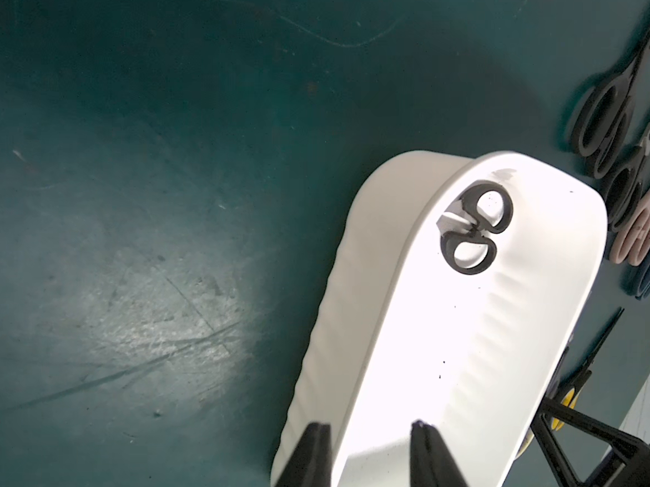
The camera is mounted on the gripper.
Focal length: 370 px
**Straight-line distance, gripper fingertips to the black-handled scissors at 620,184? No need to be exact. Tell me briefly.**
35 cm in a straight line.

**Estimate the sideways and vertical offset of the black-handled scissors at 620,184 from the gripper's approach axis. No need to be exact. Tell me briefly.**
It's 23 cm right and 3 cm down.

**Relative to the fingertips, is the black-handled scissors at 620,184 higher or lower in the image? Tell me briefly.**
The black-handled scissors at 620,184 is higher in the image.

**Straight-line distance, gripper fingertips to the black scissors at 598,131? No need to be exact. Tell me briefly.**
28 cm in a straight line.

